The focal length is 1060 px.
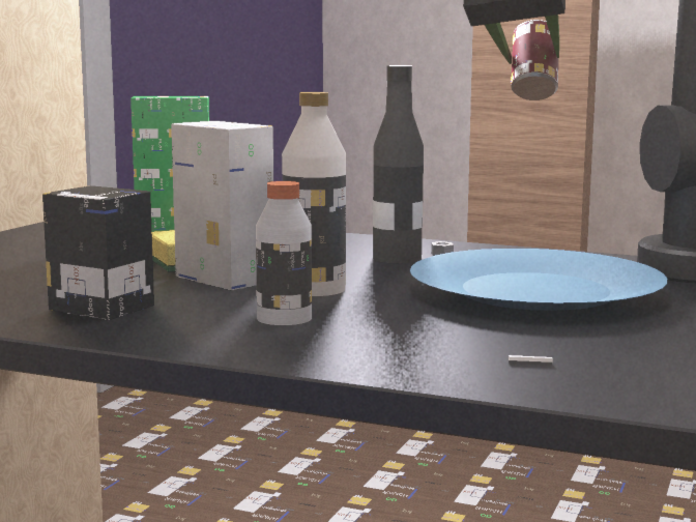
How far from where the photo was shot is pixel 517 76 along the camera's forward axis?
1.654 m

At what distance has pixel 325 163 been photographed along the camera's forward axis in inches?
42.15

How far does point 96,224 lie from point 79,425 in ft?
2.490

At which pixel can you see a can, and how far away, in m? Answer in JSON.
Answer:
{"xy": [533, 61], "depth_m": 1.648}

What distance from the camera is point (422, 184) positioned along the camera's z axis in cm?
126.2

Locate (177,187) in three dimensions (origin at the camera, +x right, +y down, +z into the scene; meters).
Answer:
(-0.186, -0.080, 1.159)

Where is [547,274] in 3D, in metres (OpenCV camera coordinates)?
(0.224, 0.016, 1.182)

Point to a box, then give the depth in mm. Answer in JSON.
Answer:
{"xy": [98, 251], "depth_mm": 991}

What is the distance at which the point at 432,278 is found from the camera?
1.117 m

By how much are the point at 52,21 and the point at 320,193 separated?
65.8 cm

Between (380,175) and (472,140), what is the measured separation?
67.93 inches

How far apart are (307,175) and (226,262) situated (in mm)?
132

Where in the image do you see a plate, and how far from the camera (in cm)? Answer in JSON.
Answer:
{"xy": [539, 278], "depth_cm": 116.6}

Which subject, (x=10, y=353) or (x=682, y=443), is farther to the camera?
(x=10, y=353)

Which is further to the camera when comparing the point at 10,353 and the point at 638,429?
the point at 10,353

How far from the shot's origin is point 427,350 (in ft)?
2.964

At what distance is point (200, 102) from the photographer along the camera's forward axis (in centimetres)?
134.3

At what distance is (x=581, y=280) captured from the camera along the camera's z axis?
1.156m

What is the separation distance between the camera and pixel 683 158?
113.6cm
